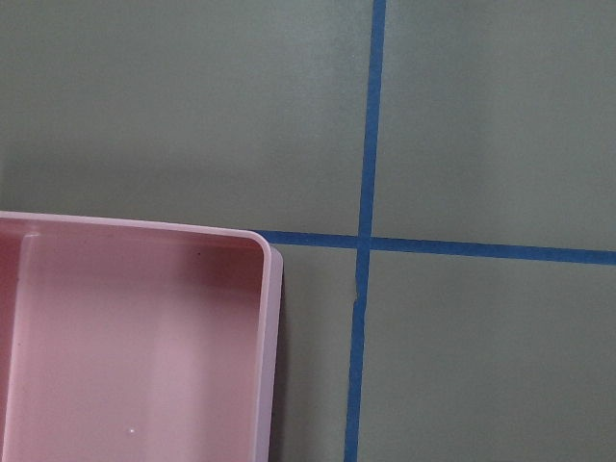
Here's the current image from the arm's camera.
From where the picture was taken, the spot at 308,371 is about 35.1 cm away.
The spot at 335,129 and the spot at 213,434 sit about 26.3 cm from each other.
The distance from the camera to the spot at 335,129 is 35.8 cm.
